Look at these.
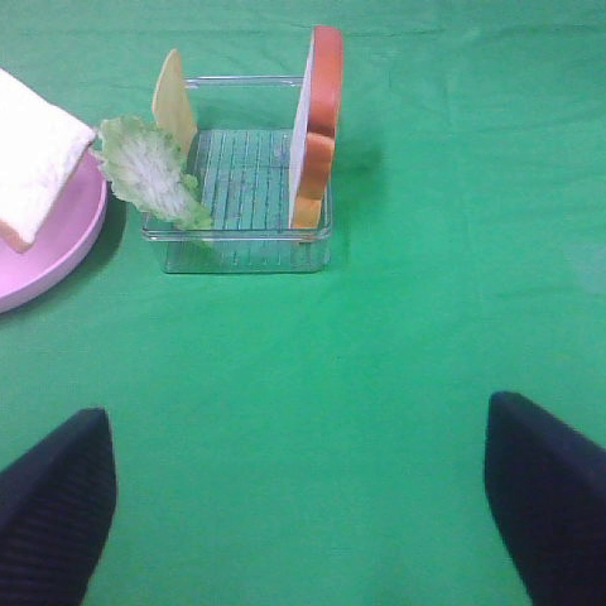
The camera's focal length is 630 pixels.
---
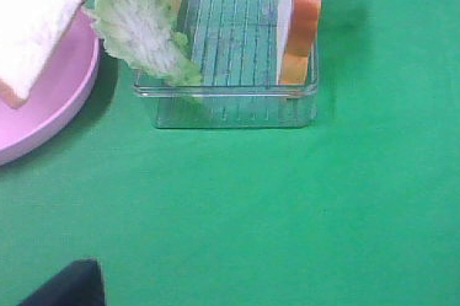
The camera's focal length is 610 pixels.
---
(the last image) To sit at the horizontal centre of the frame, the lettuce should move right.
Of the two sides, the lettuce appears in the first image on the left.
